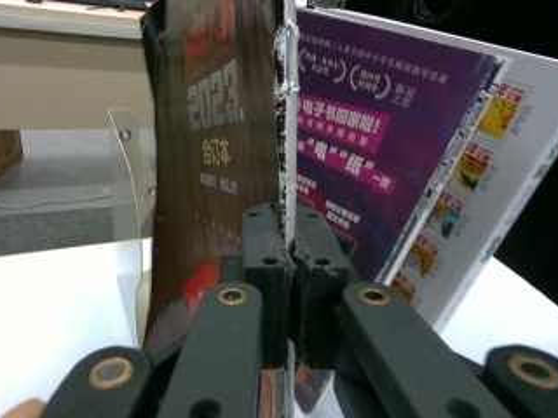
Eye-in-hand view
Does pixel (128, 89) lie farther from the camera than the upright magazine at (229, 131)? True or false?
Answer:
true
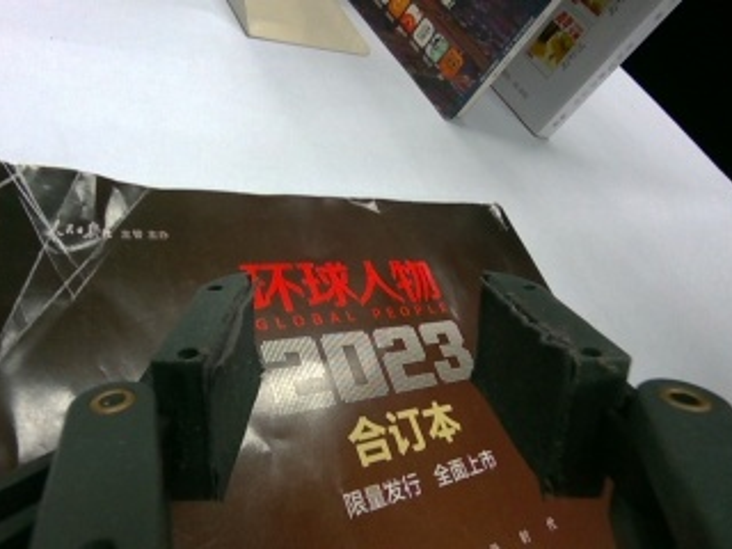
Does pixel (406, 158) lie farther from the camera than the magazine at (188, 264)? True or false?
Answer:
true
